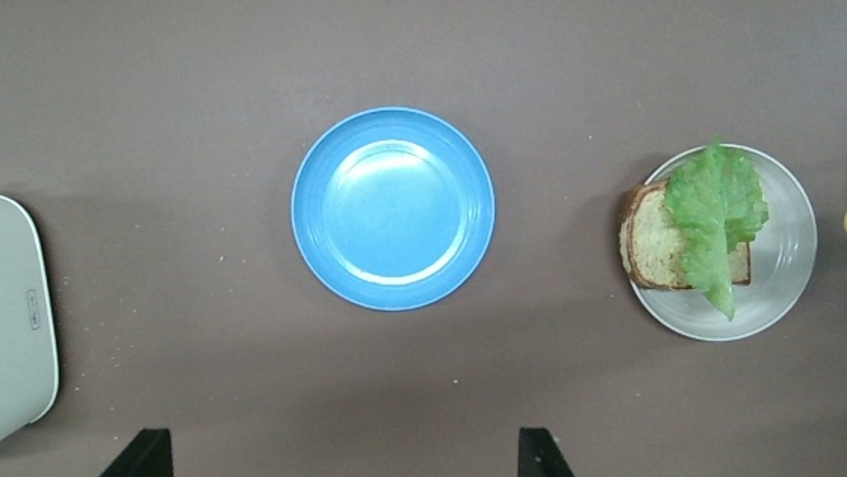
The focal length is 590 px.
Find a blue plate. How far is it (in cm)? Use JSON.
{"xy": [390, 193], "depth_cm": 59.0}
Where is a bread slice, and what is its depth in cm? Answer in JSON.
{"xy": [649, 238], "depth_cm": 56.2}
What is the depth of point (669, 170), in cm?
59.8
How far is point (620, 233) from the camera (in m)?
0.570
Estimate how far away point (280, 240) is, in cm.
59.7
